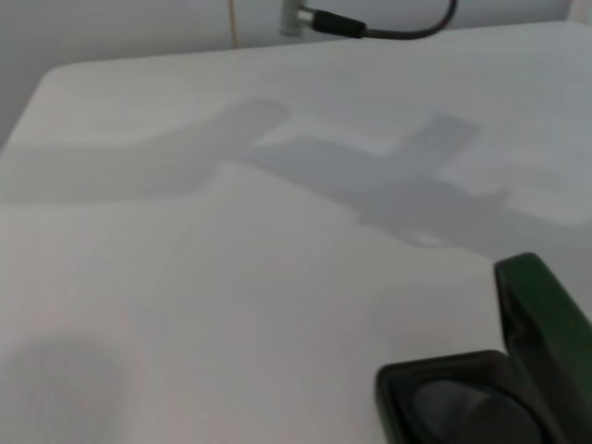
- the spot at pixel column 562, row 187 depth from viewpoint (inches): 16.2
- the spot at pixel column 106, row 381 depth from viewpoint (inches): 11.3
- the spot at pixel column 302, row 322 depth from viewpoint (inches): 12.5
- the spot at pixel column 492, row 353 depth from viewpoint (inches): 11.5
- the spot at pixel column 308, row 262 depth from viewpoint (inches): 13.9
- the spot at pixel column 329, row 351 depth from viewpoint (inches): 11.8
